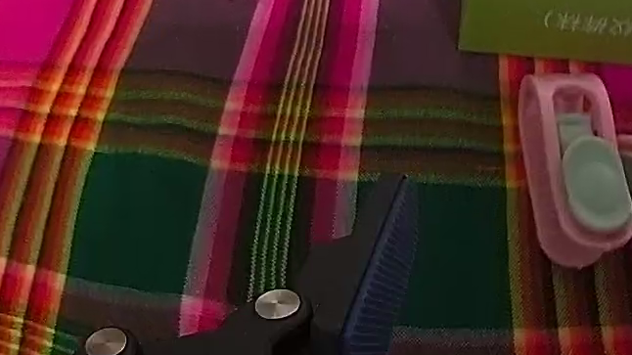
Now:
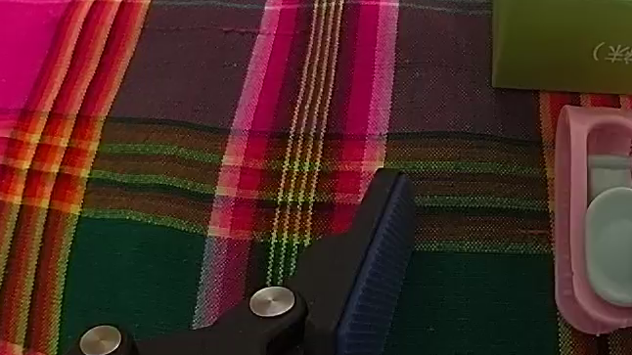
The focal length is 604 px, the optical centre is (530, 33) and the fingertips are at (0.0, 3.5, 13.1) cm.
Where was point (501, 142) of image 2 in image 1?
[464, 95]
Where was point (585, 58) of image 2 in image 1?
[537, 25]
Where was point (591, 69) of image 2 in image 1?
[542, 35]
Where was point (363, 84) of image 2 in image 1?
[348, 46]
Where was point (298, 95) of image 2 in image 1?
[292, 53]
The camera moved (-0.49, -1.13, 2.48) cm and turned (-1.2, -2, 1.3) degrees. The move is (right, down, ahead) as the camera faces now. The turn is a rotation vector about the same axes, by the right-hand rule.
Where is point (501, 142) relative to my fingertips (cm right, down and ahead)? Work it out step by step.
Match in image 1: (464, 95)
Lens distortion: small
Without the rotation = (464, 95) rotated by (1.2, 2, -1.3) degrees = (487, 83)
Parallax in y = 83 − 142 = -59 px
Pixels from centre = 83 − 33 = 50 px
Depth = (focal length × move down − pixels from centre × move ahead) / parallax = (604 × (-1.13) − 50 × 2.48) / (-59) = (-682.52 − 124) / (-59) = -806.52 / (-59) = 13.7 cm
Right of the camera = (x − centre x) × depth / focal length = (501 − 530) × 13.7 / 604 = -0.7 cm
Down from the camera = (y − centre y) × depth / focal length = (142 − 33) × 13.7 / 604 = 2.5 cm
Offset = (right, down, depth) − fingertips = (-0.7, 2.5, 13.7) − (0.0, 3.5, 13.1) = (-0.7, -1.0, 0.6) cm
Would closing now pinch that exact spot? maybe
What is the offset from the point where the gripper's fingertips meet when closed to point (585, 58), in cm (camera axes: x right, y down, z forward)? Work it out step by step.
Match in image 1: (537, 25)
Lens distortion: small
Without the rotation = (537, 25) rotated by (1.2, 2, -1.3) degrees = (558, 12)
Parallax in y = 12 − 58 = -46 px
Pixels from centre = 12 − 33 = -21 px
Depth = (focal length × move down − pixels from centre × move ahead) / parallax = (604 × (-1.13) − (-21) × 2.48) / (-46) = (-682.52 − (-52.08)) / (-46) = -630.44 / (-46) = 13.7 cm
Right of the camera = (x − centre x) × depth / focal length = (585 − 530) × 13.7 / 604 = 1.2 cm
Down from the camera = (y − centre y) × depth / focal length = (58 − 33) × 13.7 / 604 = 0.6 cm
Offset = (right, down, depth) − fingertips = (1.2, 0.6, 13.7) − (0.0, 3.5, 13.1) = (1.2, -2.9, 0.6) cm
Would closing now pinch that exact spot? no
